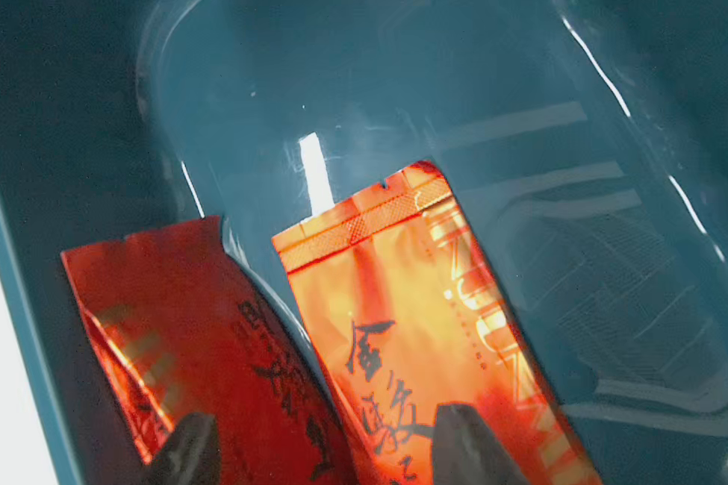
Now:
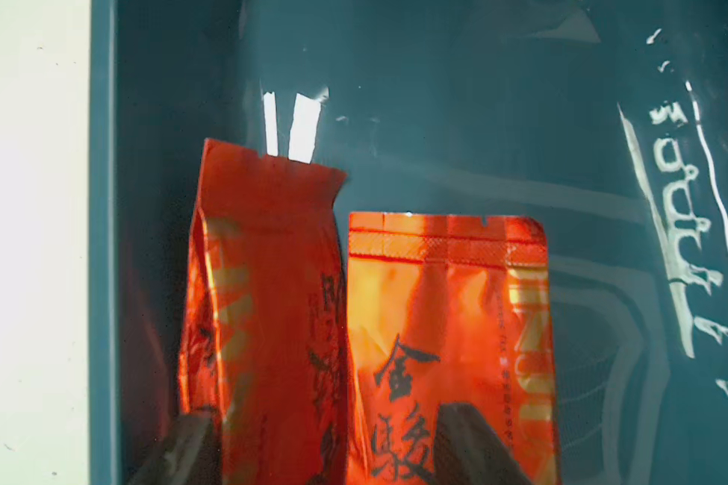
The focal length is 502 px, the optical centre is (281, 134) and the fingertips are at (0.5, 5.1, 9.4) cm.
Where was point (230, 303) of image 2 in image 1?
[150, 366]
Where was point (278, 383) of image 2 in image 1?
[232, 406]
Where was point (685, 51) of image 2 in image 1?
out of view
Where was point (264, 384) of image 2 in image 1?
[219, 413]
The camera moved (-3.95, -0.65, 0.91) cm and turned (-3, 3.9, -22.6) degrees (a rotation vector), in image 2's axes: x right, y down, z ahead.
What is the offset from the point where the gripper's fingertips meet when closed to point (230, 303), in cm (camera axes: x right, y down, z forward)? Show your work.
Same point in image 1: (150, 366)
Lens distortion: small
With the camera's turn undone = (150, 366) rotated by (3, -3.9, 22.6) degrees = (41, 266)
Disparity in x = 41 − 230 = -189 px
Pixels from centre = 41 − 281 = -240 px
Depth = (focal length × move right − pixels from centre × move ahead) / disparity = (502 × (-3.95) − (-240) × 0.91) / (-189) = (-1982.9 − (-218.4)) / (-189) = -1764.5 / (-189) = 9.3 cm
Right of the camera ≈ -1.0 cm
Down from the camera ≈ 2.9 cm
Offset = (right, down, depth) − fingertips = (-1.0, 2.9, 9.3) − (0.5, 5.1, 9.4) = (-1.5, -2.2, -0.1) cm
If I closed now, would that point be between the fingertips? no
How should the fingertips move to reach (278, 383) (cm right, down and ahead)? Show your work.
Same point in image 1: (232, 406)
Lens distortion: small
With the camera's turn undone = (232, 406) rotated by (3, -3.9, 22.6) degrees = (105, 332)
Disparity in x = 105 − 278 = -173 px
Pixels from centre = 105 − 281 = -176 px
Depth = (focal length × move right − pixels from centre × move ahead) / disparity = (502 × (-3.95) − (-176) × 0.91) / (-173) = (-1982.9 − (-160.16)) / (-173) = -1822.74 / (-173) = 10.5 cm
Right of the camera ≈ -0.1 cm
Down from the camera ≈ 4.9 cm
Offset = (right, down, depth) − fingertips = (-0.1, 4.9, 10.5) − (0.5, 5.1, 9.4) = (-0.6, -0.2, 1.1) cm
If I closed now, would that point be between the fingertips? maybe
